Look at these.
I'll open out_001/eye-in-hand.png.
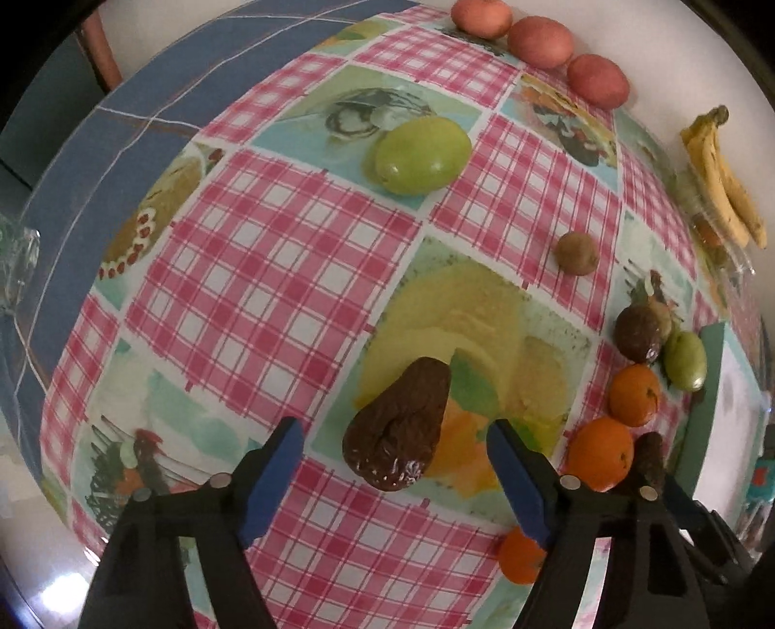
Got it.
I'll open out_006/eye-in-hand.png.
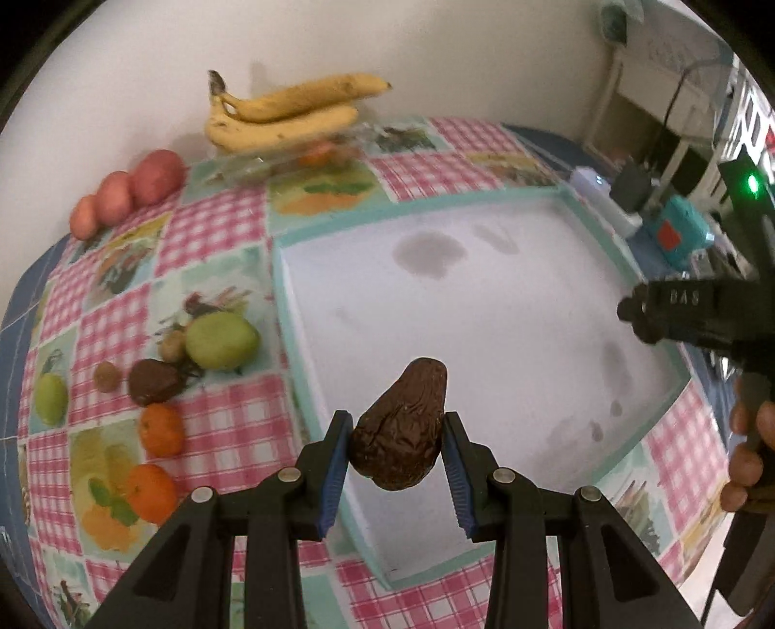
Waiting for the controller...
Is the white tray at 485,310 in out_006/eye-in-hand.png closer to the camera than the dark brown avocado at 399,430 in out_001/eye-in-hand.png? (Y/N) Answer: N
